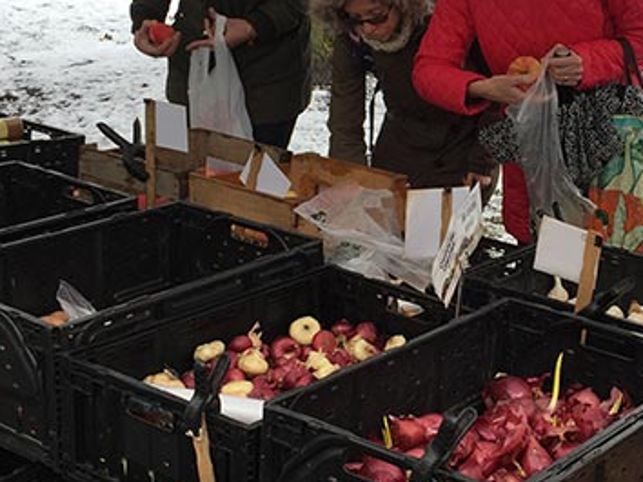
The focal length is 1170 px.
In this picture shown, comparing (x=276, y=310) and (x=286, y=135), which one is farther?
(x=286, y=135)

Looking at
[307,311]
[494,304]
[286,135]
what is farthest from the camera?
[286,135]

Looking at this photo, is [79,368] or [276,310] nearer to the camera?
[79,368]

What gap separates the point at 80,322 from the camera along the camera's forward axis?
2242mm

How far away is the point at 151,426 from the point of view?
2.07m

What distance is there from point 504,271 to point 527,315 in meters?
0.27

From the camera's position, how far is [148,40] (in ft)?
13.0

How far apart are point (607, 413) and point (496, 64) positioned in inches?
50.7

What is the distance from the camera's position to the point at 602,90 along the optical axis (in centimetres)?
305

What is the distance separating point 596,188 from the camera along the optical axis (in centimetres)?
309

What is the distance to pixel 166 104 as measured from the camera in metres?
3.32

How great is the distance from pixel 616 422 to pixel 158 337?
1.02m

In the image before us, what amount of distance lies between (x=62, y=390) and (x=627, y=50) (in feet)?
5.50

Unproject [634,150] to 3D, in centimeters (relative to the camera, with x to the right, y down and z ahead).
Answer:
(82, -24, 299)

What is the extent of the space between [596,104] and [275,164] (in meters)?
0.90

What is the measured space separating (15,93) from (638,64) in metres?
5.64

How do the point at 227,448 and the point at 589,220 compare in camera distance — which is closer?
the point at 227,448

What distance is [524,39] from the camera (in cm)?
304

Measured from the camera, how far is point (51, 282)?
2.87m

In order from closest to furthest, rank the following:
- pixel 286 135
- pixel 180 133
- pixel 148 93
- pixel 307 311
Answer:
1. pixel 307 311
2. pixel 180 133
3. pixel 286 135
4. pixel 148 93

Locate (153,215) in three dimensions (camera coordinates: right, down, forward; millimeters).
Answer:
(-418, -65, 3024)

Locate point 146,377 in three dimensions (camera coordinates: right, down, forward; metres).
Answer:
(-0.35, 0.27, 2.42)

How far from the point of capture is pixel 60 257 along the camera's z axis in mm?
2882
